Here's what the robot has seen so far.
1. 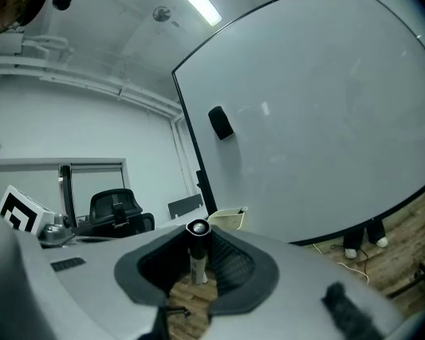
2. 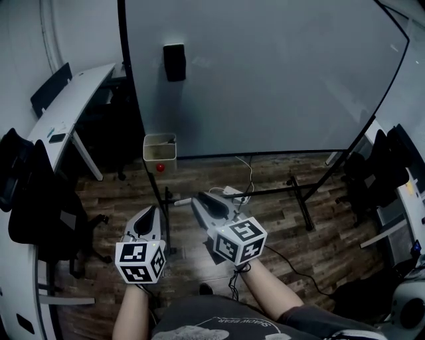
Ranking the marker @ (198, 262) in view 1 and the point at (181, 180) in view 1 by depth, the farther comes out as the point at (181, 180) in view 1.
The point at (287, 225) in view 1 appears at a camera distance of 0.312 m.
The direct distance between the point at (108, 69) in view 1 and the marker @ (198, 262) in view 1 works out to 2.796 m.
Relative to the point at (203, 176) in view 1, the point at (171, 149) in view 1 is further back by 1.860 m.
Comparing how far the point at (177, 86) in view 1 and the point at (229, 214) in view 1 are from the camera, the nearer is the point at (229, 214) in view 1.
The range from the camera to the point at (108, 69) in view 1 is 1.254 m.
